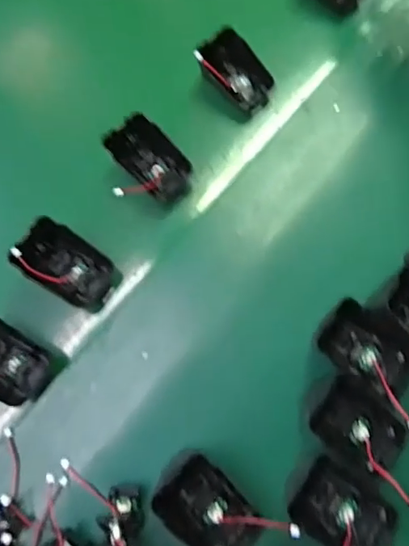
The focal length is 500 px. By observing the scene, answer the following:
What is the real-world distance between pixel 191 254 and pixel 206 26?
55.3 cm

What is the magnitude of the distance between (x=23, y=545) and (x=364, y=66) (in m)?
0.474

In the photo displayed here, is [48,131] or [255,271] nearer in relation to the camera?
[255,271]

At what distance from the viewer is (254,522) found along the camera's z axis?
1.124 feet

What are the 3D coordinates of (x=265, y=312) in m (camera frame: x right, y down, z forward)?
(0.056, 0.033, 0.459)

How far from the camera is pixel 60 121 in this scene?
74.1 centimetres

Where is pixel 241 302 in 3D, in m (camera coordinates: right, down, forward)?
(0.034, 0.024, 0.454)

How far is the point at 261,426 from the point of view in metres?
0.447

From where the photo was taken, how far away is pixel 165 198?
1.350ft

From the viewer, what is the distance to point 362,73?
45.8 centimetres

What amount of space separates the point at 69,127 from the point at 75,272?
44.2cm

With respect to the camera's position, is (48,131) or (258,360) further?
(48,131)

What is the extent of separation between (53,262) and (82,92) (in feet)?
1.447

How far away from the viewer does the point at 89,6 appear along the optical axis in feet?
2.257

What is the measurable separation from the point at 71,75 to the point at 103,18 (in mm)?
99

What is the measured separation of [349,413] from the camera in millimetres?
350

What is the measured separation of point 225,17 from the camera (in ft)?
2.681

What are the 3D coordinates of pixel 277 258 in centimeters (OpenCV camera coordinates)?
(6.8, -1.6, 45.8)

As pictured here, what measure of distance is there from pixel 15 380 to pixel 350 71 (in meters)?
0.397

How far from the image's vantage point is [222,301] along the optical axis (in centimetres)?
45.1
